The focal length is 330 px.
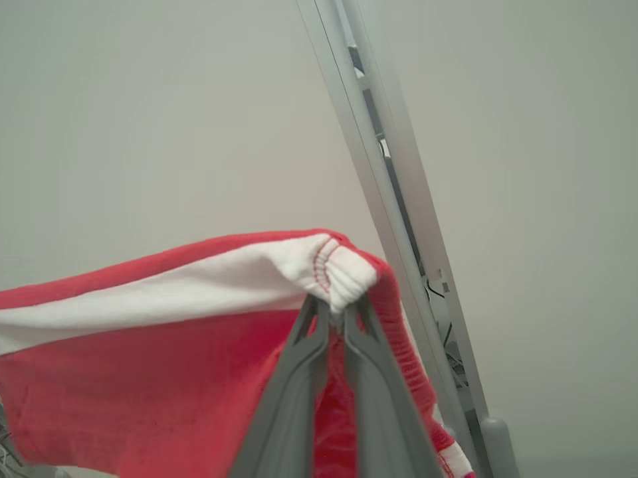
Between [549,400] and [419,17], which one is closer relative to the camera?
[419,17]

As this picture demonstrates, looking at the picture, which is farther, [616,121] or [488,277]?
[488,277]

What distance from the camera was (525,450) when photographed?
1.337 ft

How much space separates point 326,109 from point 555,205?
9.62 inches

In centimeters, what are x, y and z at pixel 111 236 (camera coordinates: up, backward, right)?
(0.3, -45.2, -28.0)

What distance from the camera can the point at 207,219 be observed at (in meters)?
0.421

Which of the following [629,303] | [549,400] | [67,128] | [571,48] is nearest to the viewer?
[571,48]

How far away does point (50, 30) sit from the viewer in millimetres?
384

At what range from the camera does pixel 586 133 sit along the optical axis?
0.283 meters

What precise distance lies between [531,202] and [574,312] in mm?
140

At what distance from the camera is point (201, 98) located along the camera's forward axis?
0.372 meters

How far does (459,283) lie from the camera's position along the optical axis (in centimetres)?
36.0

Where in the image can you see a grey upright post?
[387,200]

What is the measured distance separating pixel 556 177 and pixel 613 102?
0.238 feet

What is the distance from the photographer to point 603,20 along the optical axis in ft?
0.845

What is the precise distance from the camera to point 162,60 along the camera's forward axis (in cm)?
36.7

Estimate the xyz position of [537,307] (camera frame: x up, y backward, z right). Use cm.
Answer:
(-7.6, -34.7, 24.4)

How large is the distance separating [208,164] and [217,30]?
0.134 metres
